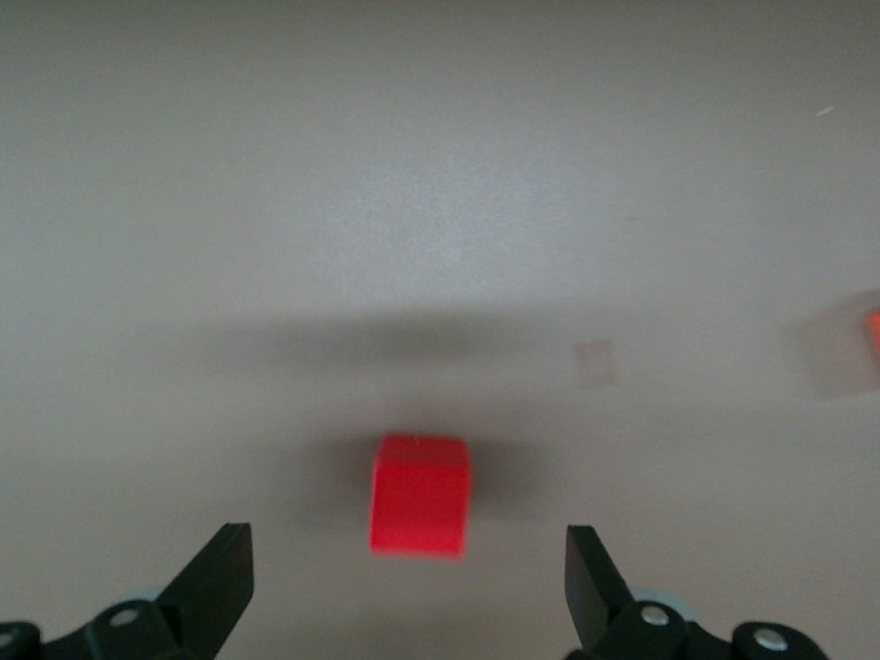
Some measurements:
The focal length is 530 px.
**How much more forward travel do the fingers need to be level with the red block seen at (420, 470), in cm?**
Roughly 10.4 centimetres ahead of the tips.

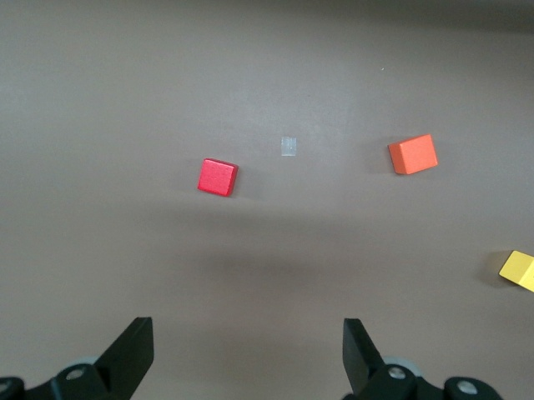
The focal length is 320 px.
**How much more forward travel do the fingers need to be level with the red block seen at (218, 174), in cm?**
Roughly 32.7 centimetres ahead of the tips.

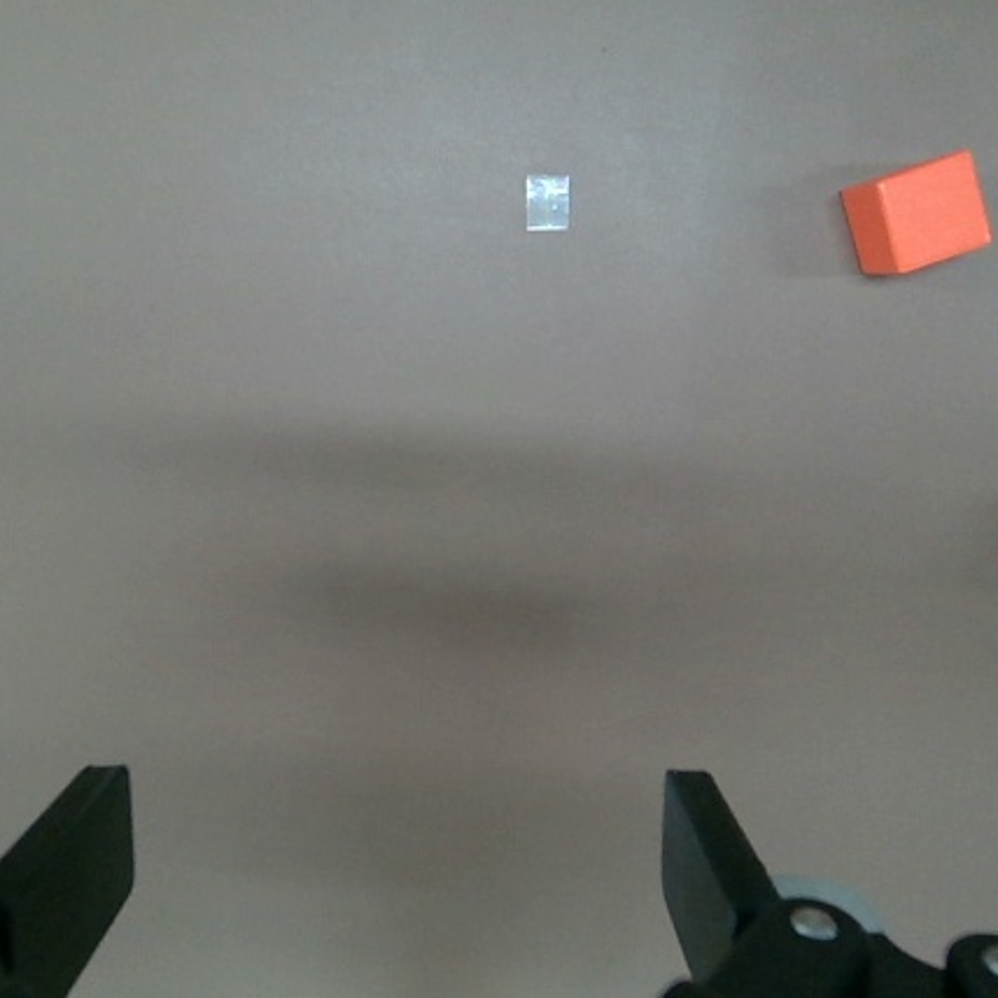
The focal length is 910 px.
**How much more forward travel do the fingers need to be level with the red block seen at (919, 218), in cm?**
Roughly 30.8 centimetres ahead of the tips.

